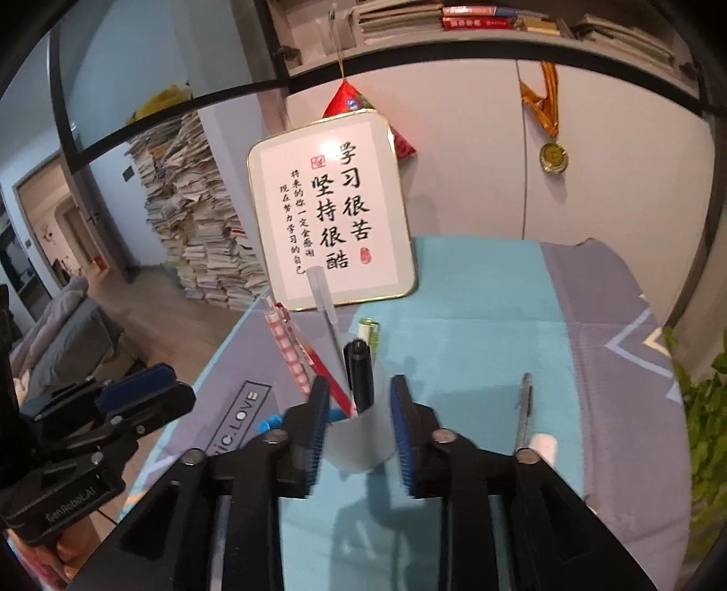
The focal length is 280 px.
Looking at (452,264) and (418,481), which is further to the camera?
(452,264)

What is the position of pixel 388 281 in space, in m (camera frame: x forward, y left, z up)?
(0.342, -0.034, 0.036)

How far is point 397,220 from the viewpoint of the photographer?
0.32m

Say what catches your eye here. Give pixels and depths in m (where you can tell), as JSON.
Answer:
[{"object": "translucent white pen cup", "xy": [364, 443], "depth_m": 0.166}, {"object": "clear pen", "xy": [321, 296]}, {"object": "red checked pen", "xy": [286, 346], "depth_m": 0.176}, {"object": "grey pen", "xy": [525, 405], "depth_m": 0.202}, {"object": "plant", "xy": [700, 409]}, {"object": "black marker", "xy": [359, 371], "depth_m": 0.135}]

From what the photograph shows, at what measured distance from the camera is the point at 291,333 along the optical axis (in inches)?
6.99

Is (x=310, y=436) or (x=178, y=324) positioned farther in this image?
(x=178, y=324)

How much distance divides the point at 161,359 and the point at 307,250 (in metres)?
1.35

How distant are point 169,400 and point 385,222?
28.6cm

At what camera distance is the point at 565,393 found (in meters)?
0.20

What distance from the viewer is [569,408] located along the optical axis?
189 mm

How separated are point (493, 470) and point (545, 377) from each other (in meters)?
0.21

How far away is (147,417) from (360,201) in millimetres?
302

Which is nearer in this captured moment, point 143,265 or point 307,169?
point 307,169

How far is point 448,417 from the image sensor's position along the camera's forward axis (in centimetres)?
22.2

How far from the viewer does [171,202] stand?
0.99 m

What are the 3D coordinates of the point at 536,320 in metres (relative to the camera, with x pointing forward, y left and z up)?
(0.270, -0.196, -0.011)

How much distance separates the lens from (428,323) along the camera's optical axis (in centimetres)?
30.7

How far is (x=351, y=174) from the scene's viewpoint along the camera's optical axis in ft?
1.01
